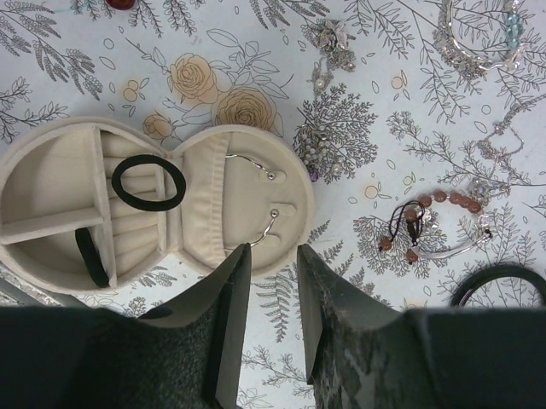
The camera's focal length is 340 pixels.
Q: If you had to point to where the reddish bead near (440, 195) isn't, would you point right or left of centre?
A: Left.
Q: To turn away from the reddish bead near (440, 195), should the wrist camera pan right or left?
A: Left.
